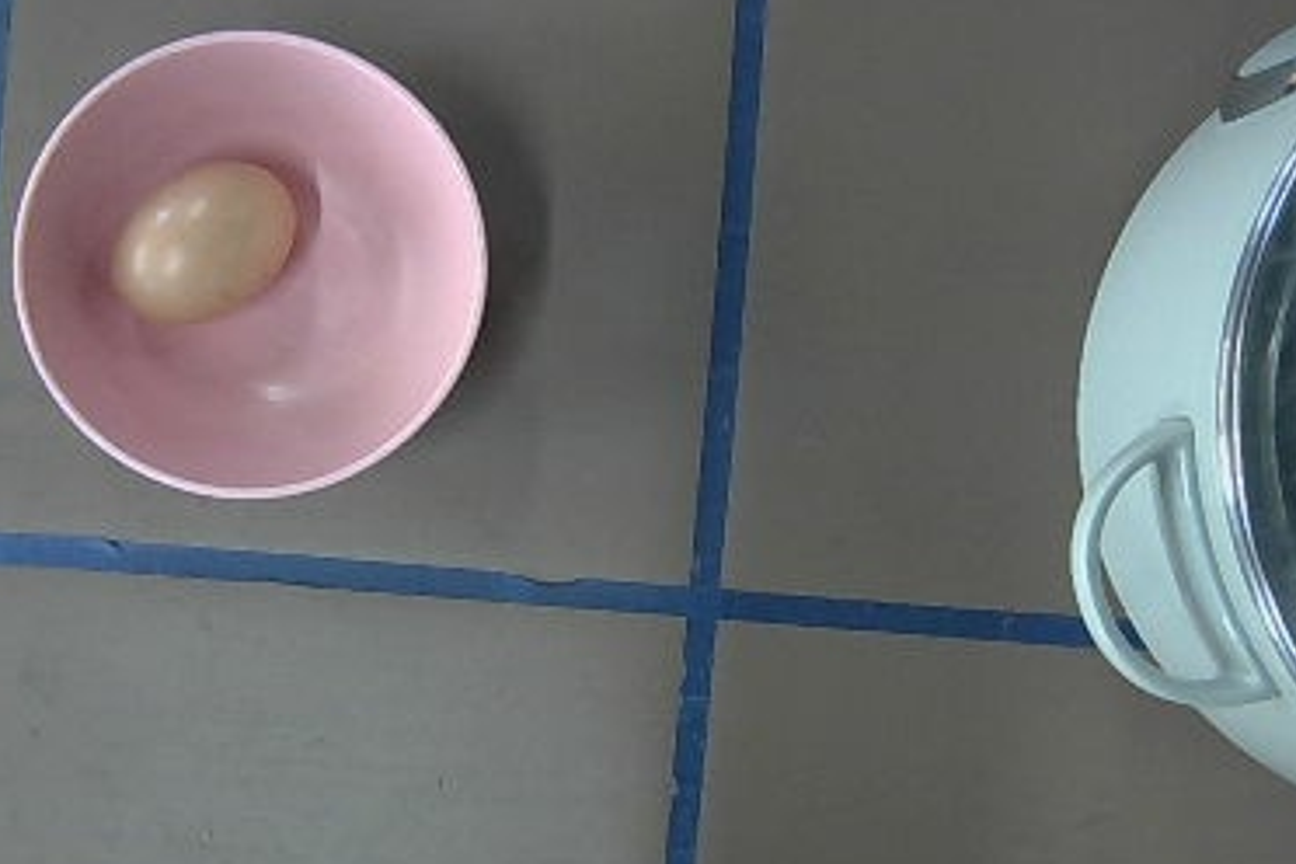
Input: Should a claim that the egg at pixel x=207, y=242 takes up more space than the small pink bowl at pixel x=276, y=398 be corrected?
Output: Yes
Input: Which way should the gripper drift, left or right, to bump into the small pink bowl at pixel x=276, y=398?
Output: Left
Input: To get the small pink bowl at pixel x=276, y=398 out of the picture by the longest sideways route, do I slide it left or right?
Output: Right
